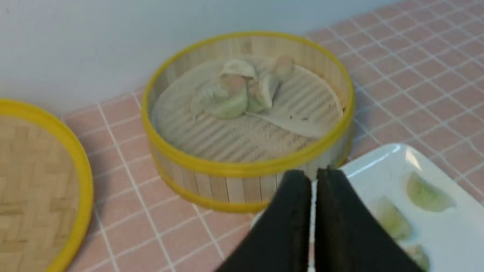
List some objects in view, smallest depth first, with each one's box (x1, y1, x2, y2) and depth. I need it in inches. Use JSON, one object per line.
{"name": "round bamboo steamer basket", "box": [142, 32, 355, 213], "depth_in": 19.8}
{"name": "dumpling", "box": [406, 172, 454, 212], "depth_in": 21.4}
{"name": "dumpling", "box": [205, 74, 248, 119], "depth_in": 24.0}
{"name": "dumpling", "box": [246, 79, 266, 114], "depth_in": 24.5}
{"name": "dumpling", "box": [259, 73, 280, 109], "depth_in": 25.2}
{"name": "dumpling", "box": [220, 59, 258, 80], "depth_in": 26.4}
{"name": "dumpling", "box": [272, 55, 294, 82], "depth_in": 27.0}

